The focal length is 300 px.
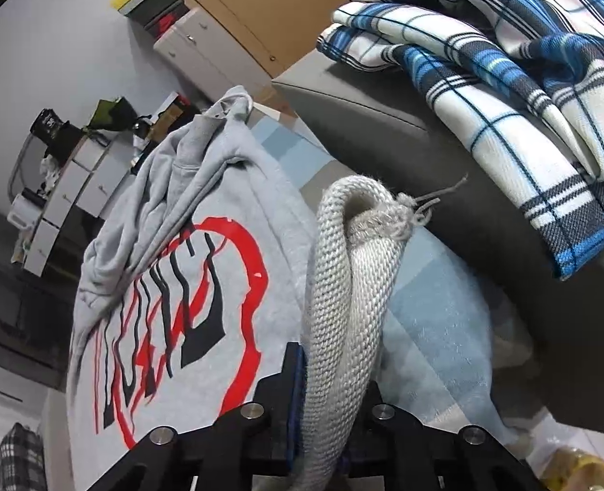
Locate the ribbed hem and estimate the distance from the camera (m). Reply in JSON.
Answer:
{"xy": [348, 288], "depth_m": 0.082}

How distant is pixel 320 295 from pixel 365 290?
0.042 ft

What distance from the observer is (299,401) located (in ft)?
0.26

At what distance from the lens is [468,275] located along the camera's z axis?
0.425 ft

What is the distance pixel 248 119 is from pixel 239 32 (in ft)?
4.94

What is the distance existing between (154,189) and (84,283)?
0.18 m

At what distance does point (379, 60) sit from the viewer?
129mm

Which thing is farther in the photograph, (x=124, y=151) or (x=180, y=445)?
(x=124, y=151)

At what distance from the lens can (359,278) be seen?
0.08 metres

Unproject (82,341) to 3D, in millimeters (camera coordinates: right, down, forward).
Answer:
(-378, 151, 387)

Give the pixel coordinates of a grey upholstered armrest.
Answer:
[406,133]

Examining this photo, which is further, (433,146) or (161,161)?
(161,161)

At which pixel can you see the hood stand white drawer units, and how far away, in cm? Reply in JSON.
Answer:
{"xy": [72, 191], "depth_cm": 114.9}

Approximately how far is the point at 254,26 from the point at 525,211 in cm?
186.7

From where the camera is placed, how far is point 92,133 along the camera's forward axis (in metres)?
1.18

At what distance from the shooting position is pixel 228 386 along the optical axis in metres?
0.16

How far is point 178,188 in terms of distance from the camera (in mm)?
340

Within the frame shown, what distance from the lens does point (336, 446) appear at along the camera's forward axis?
0.07 m

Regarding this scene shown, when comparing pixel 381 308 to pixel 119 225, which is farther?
pixel 119 225

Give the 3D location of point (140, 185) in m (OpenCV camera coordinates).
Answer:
(-0.227, -0.088, 0.371)
